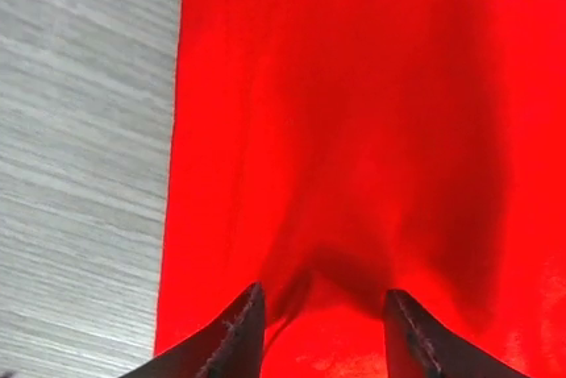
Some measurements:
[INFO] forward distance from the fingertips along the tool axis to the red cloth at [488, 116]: 2.6 centimeters
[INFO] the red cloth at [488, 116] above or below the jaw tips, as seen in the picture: above
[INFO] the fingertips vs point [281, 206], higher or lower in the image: lower
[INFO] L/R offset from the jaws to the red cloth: right 4.2 centimeters
